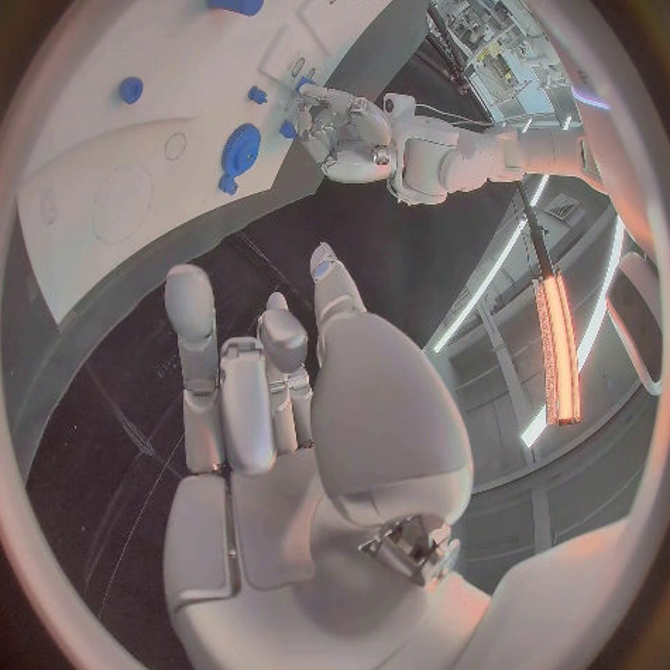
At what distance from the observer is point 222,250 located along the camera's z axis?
2.199 ft

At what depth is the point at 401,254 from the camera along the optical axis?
3.439 feet

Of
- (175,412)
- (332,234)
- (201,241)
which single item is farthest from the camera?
(332,234)

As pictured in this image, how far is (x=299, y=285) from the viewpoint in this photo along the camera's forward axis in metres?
0.89

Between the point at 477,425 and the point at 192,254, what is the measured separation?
3.28 m

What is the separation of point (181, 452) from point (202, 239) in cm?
59.7

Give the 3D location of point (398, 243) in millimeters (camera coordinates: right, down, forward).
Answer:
(368, -423, 1018)

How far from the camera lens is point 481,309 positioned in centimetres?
226.6

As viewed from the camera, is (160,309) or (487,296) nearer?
(160,309)

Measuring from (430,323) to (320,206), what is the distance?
0.96m

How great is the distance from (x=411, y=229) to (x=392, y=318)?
0.46 metres

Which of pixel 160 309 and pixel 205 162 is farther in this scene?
pixel 160 309

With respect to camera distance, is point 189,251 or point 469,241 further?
point 469,241

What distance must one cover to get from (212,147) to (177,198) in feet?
0.20

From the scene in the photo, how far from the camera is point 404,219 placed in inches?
37.98

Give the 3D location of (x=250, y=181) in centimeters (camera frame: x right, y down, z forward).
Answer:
(-14.4, -21.1, 26.6)

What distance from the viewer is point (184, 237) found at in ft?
0.66

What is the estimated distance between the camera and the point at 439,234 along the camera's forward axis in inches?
40.38

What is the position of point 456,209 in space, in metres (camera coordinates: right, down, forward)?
(0.775, -0.637, 0.972)

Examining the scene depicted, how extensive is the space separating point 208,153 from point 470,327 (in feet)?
10.48

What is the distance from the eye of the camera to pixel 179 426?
0.50m

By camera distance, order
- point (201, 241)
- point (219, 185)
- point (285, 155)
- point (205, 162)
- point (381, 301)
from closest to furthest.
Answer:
point (205, 162)
point (219, 185)
point (201, 241)
point (285, 155)
point (381, 301)

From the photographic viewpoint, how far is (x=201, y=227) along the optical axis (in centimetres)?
22.5
